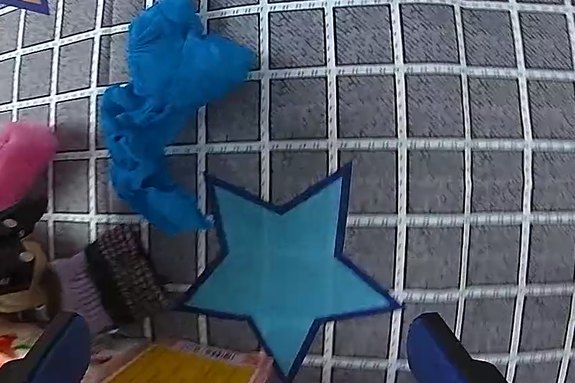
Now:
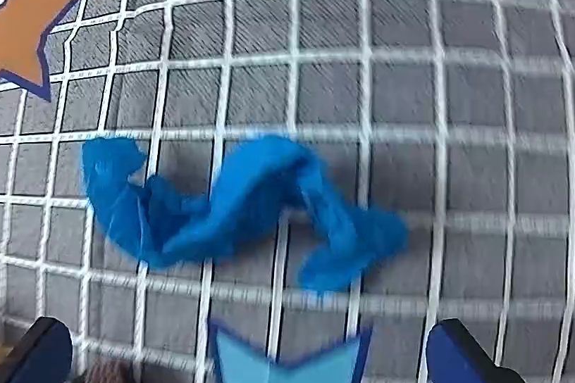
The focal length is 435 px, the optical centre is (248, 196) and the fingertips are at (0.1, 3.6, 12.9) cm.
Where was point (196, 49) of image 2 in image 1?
out of view
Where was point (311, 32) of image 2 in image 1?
out of view
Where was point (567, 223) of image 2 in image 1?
[515, 68]
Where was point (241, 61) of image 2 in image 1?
out of view
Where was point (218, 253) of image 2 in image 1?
[209, 116]
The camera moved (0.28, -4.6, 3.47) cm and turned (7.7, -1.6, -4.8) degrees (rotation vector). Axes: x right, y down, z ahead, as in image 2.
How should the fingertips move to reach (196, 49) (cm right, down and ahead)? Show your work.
Match in image 1: out of view, so can't triangulate
Depth ≈ 24.8 cm
Right of the camera ≈ -3.1 cm
Down from the camera ≈ -8.8 cm
From the fingertips = (right, down, depth) - fingertips = (-3.1, -8.8, 24.8) - (0.1, 3.6, 12.9) = (-3.2, -12.4, 11.9) cm
Between the fingers? no
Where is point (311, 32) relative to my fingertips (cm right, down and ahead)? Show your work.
Match in image 1: out of view, so can't triangulate
Depth ≈ 22.8 cm
Right of the camera ≈ 3.5 cm
Down from the camera ≈ -9.2 cm
From the fingertips = (right, down, depth) - fingertips = (3.5, -9.2, 22.8) - (0.1, 3.6, 12.9) = (3.4, -12.8, 9.9) cm
Between the fingers? no
